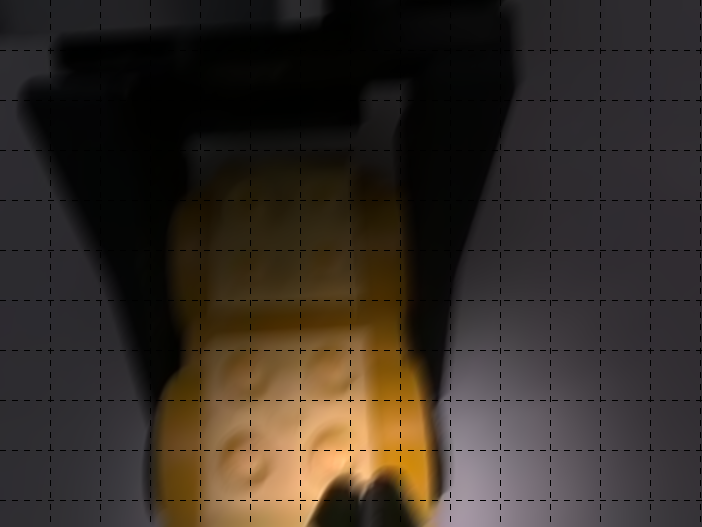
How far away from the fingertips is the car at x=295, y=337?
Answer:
~2.1 inches.
